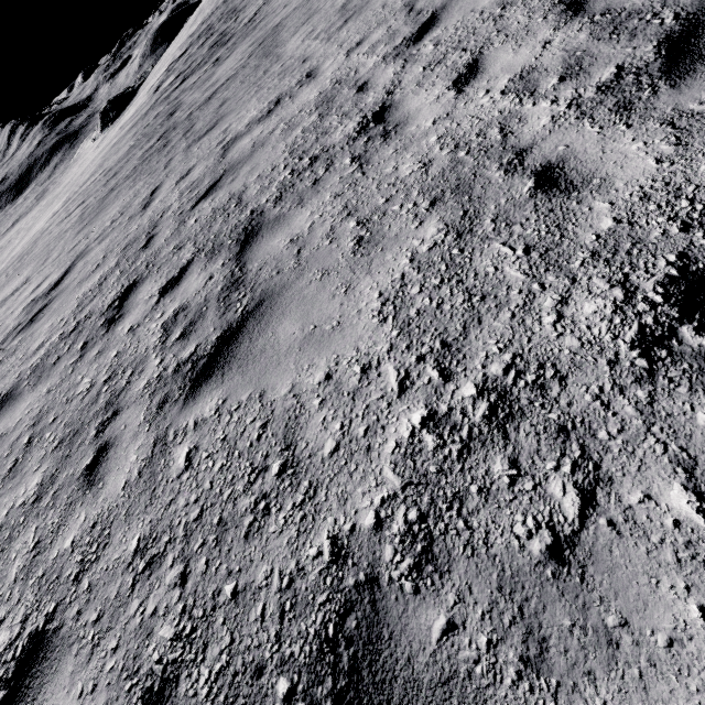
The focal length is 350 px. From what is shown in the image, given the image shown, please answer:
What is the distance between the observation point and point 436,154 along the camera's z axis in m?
3.27

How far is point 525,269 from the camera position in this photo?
209 cm

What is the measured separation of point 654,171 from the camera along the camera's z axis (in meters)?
2.05

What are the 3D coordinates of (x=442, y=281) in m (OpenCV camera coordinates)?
(0.59, -0.47, 2.34)

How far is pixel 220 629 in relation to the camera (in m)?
1.70

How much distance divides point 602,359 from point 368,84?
544 centimetres

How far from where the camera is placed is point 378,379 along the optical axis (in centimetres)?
212

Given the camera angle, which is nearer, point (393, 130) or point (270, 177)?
point (393, 130)

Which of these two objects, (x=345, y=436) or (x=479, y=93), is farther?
(x=479, y=93)

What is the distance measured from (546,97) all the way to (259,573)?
4015 mm

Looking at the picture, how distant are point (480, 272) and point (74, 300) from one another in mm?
6569

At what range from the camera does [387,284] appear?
256 cm

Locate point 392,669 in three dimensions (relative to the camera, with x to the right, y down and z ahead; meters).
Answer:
(0.15, 1.20, 1.33)

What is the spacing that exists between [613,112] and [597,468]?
99.7 inches

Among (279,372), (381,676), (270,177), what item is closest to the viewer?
(381,676)

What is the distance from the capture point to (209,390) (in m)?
2.80

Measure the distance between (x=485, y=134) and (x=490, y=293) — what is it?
1.85 m

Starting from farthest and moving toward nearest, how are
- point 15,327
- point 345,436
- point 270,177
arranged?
1. point 15,327
2. point 270,177
3. point 345,436

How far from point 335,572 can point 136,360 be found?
3120mm

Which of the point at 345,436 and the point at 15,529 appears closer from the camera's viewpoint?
the point at 345,436

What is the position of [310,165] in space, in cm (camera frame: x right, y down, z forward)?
(-54, -238, 449)

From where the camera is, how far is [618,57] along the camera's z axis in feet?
9.04

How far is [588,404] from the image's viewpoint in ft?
5.04
